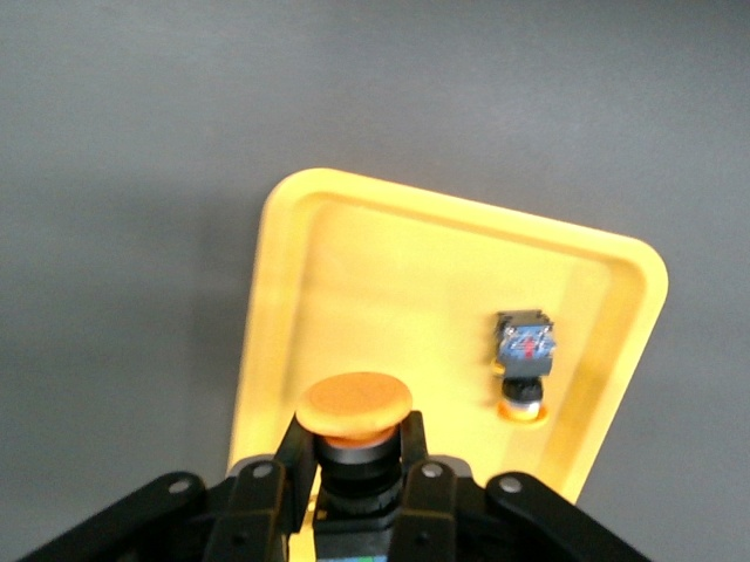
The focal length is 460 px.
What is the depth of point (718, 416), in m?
0.351
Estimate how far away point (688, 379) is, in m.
0.342
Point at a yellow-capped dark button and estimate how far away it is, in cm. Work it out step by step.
Pixel: (354, 404)
Edge pixels: (297, 408), (410, 408)
Apparent span = 410 - 297 = 113 px
Physical span ≈ 3.7 cm
Depth = focal length * physical span / apparent span = 460 * 3.7 / 113 = 15.1 cm
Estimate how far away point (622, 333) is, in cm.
30.9
